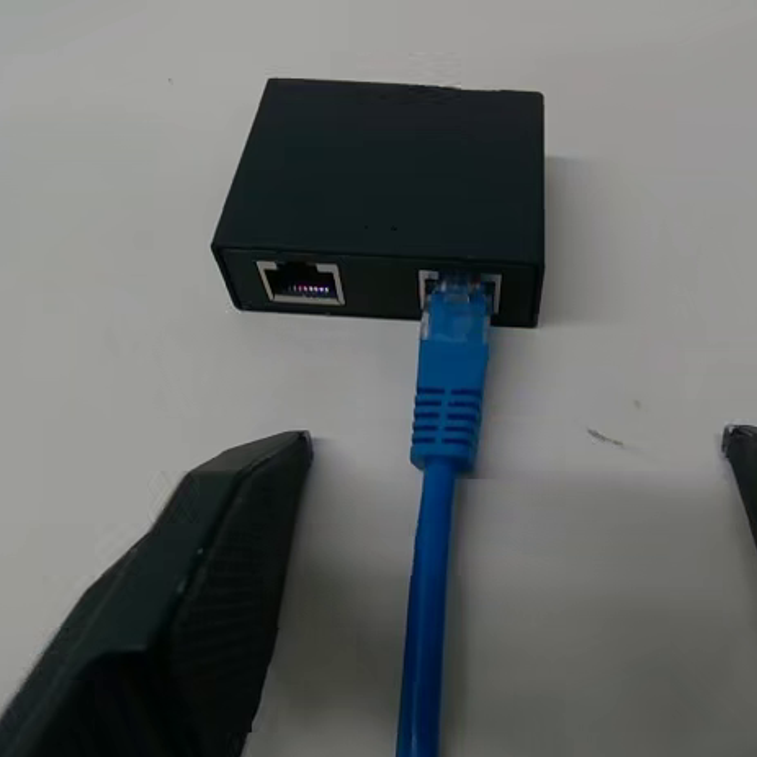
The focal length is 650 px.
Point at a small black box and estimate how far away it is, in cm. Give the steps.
Location: (371, 188)
Edge pixels: (229, 191), (544, 210)
Apparent span = sqrt((544 - 229)^2 + (210 - 191)^2) = 316 px
Real span ≈ 5.1 cm
Distance = focal length * real span / apparent span = 650 * 5.1 / 316 = 10.5 cm
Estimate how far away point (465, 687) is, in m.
0.085
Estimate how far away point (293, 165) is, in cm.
10.6
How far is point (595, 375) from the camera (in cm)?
10.9
